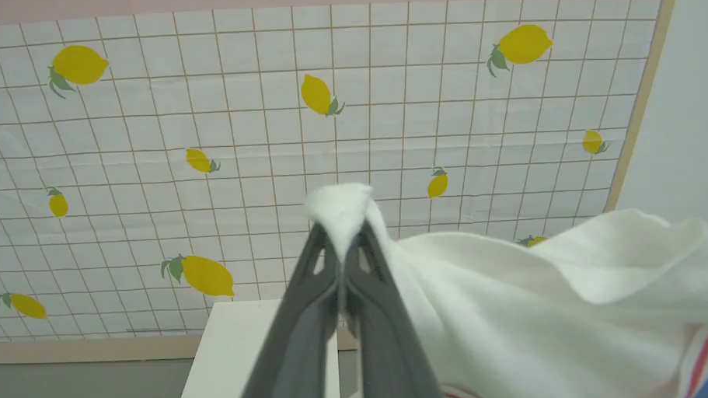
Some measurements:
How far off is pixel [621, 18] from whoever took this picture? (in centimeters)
46.1 cm.
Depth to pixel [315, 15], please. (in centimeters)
42.5 cm.
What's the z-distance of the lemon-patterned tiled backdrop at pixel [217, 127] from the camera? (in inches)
18.4 in.
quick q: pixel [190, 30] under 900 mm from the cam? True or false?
True.
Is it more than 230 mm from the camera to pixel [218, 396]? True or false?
True.
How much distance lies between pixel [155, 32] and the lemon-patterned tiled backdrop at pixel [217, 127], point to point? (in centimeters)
12.6 cm.
